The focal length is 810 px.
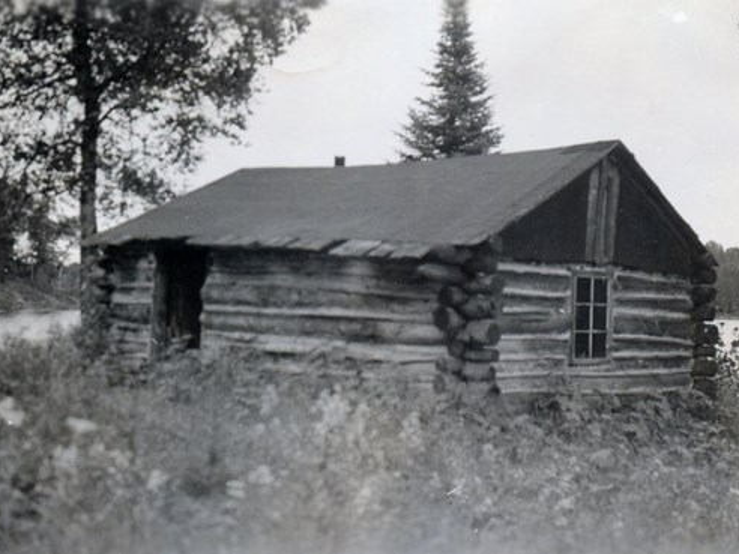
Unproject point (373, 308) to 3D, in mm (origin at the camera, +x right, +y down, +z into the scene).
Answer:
(47, 386, 9922)

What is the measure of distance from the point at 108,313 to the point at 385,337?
5.73m

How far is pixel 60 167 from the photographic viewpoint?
1596 cm

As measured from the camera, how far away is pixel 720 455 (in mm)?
9820

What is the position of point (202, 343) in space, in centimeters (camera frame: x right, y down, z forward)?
(-240, 95, 1163)

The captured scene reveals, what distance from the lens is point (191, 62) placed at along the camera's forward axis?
597 inches

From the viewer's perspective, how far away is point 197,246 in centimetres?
1205

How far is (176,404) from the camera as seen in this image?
298 inches

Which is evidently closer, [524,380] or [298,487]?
[298,487]

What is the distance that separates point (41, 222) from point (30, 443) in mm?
11481

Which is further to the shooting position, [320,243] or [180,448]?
[320,243]

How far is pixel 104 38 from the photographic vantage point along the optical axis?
13871mm

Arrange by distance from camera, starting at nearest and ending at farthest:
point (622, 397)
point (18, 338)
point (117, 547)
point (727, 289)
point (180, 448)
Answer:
point (117, 547) → point (180, 448) → point (18, 338) → point (622, 397) → point (727, 289)

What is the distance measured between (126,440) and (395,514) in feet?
6.66

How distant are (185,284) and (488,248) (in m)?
5.62

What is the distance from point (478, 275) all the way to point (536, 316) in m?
1.58

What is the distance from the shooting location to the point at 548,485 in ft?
22.4

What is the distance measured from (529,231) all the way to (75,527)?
6919 mm

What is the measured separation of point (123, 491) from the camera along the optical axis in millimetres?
5340

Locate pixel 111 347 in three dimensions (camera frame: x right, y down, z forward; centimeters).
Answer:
(-400, 110, 1263)

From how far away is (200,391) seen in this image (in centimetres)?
845

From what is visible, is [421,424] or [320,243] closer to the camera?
[421,424]

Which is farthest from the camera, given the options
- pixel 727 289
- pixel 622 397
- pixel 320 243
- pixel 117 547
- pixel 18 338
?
pixel 727 289
